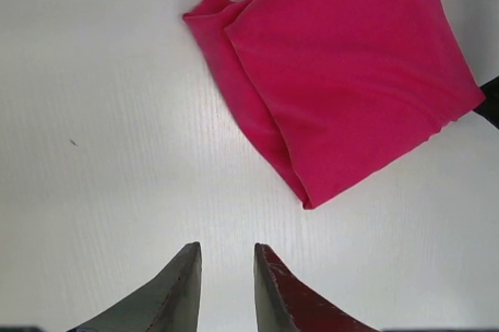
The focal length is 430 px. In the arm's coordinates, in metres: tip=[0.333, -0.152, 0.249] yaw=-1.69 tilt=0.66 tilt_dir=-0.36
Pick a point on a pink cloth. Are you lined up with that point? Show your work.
Pink cloth: at (339, 68)
Where the gripper would land if lowered straight down: (180, 154)
Gap right in the picture ~ 0.118 m
Gap up in the picture ~ 0.071 m
Picture right, in the arm's axes = (cos(yaw), sin(yaw)) = (cos(-1.69), sin(-1.69)) = (-0.119, -0.993)
Picture up, in the arm's axes = (-sin(yaw), cos(yaw)) = (0.993, -0.119)
Move = gap right * picture right + gap up * picture up = 0.118 * (-0.119, -0.993) + 0.071 * (0.993, -0.119) = (0.056, -0.126) m
Target = tip + move = (0.333, -0.152) + (0.056, -0.126) = (0.389, -0.278) m
Distance to move = sqrt(0.056**2 + (-0.126)**2) = 0.138 m
Lined up (within 0.02 m)? 0.138 >= 0.02, so no
